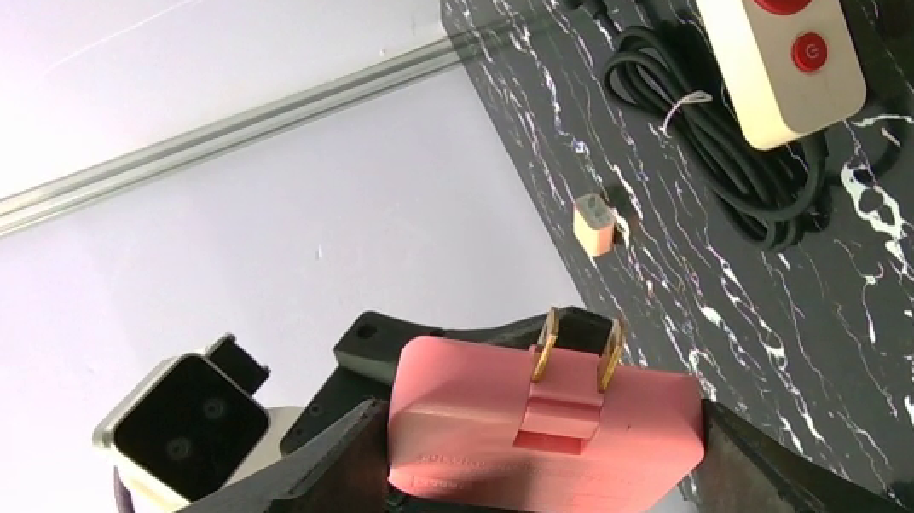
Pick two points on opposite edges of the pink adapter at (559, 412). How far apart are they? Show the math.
Physical span ≈ 6.1 cm
Edge pixels: (393, 396), (702, 427)
Span in the image = √((702 - 393)² + (427 - 396)²) = 311 px
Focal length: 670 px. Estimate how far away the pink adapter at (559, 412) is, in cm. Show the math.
Distance = focal length · physical span / span in the image = 670 · 6.1 / 311 = 13.1 cm
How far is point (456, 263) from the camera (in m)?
0.89
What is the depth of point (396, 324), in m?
0.25
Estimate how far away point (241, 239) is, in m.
0.86
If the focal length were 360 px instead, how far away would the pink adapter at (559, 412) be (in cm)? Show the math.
Distance = focal length · physical span / span in the image = 360 · 6.1 / 311 = 7.1 cm
